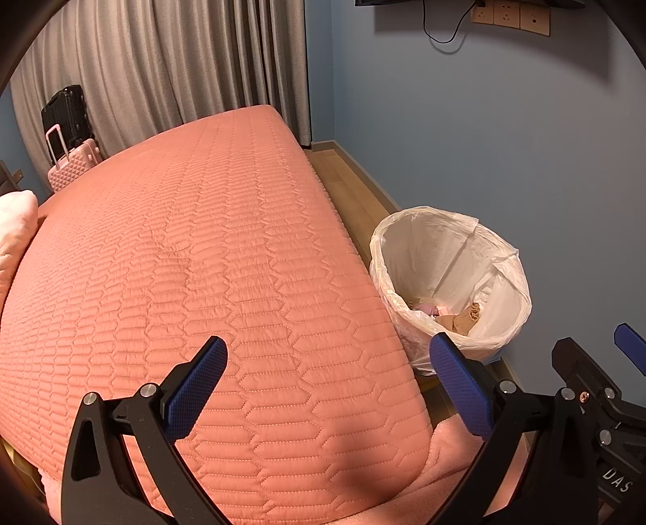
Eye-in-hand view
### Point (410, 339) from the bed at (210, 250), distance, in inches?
About 12.2 inches.

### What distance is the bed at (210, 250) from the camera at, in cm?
About 35.4 centimetres.

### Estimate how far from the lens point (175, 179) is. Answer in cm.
About 53.2 centimetres.

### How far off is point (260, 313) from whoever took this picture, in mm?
About 282 millimetres.

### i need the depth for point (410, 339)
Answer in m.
About 0.281 metres.

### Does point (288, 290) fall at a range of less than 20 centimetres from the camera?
No.

